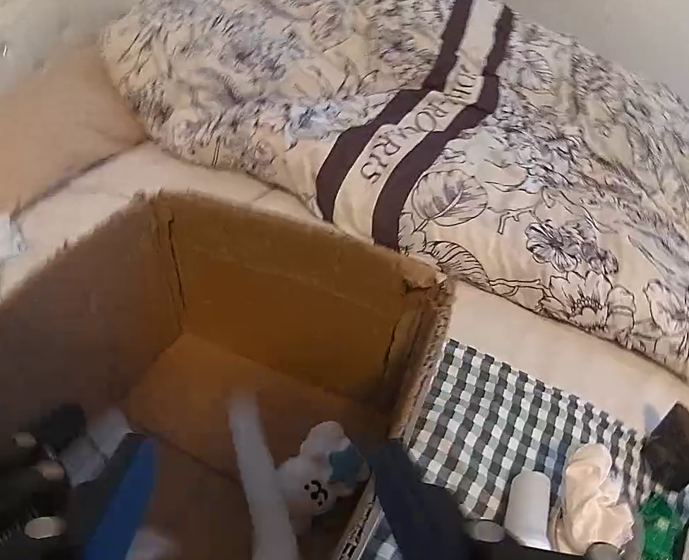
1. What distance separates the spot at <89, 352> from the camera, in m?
Around 0.269 m
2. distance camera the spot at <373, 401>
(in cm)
Around 32.8 cm
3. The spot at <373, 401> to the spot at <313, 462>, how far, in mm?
Around 87 mm
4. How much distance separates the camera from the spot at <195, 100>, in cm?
Around 65.4 cm
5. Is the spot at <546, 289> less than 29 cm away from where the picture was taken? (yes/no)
No
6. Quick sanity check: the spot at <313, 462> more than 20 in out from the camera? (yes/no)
No
